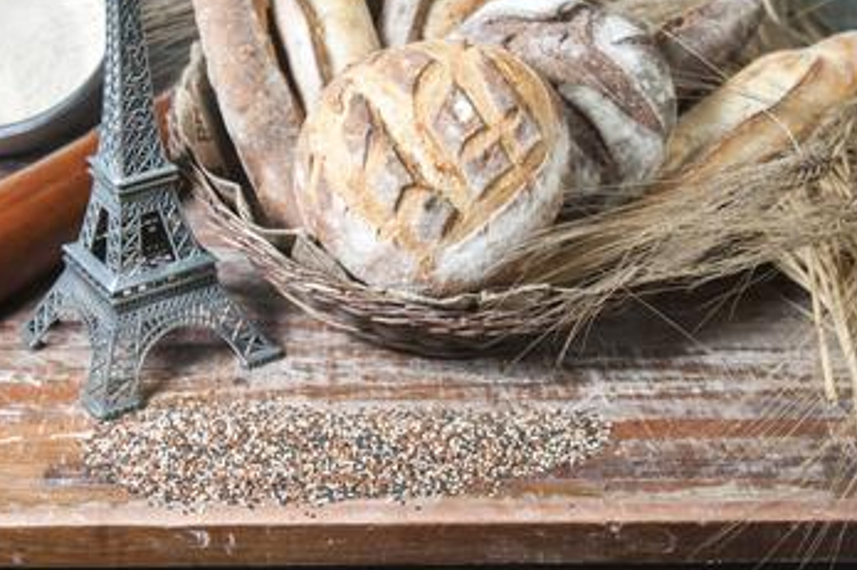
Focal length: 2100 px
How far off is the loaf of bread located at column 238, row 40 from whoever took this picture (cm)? 132.9cm.
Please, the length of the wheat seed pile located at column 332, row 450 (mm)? 303mm.
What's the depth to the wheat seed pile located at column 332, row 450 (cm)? 122.9cm.
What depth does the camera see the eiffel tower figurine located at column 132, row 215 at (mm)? 1259mm.
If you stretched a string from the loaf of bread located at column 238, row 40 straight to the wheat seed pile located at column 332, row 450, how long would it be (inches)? 10.7in.
